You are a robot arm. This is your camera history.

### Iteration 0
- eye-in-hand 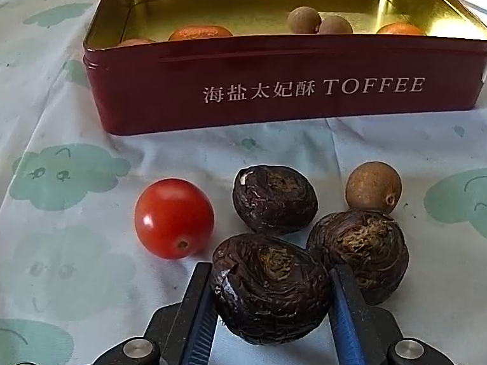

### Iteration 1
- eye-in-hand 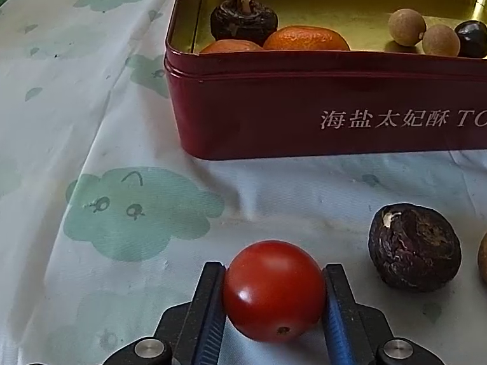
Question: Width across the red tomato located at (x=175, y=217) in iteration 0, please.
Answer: Around 3.0 centimetres.

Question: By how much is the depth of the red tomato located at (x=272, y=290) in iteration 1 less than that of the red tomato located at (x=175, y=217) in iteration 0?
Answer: 3.7 centimetres.

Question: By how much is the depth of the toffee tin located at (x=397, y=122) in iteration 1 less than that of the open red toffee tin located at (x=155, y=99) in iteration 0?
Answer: 2.9 centimetres.

